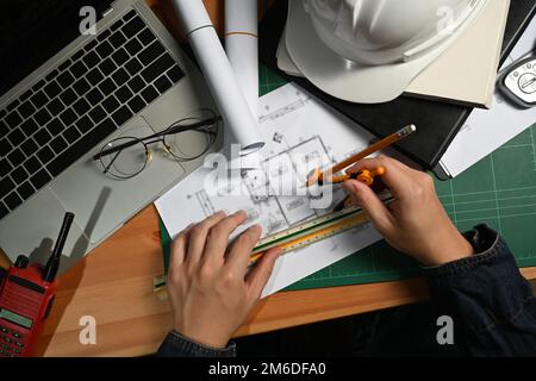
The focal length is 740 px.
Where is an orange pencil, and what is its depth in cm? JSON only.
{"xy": [359, 156], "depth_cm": 79.2}
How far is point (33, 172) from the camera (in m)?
0.83
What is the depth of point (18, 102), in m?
0.84
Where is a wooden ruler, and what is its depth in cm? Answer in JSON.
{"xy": [304, 233], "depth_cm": 82.7}
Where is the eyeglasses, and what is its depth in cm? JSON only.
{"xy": [172, 142], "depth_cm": 83.9}
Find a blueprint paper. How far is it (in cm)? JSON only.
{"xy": [279, 212], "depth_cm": 83.5}
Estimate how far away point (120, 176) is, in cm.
83.6
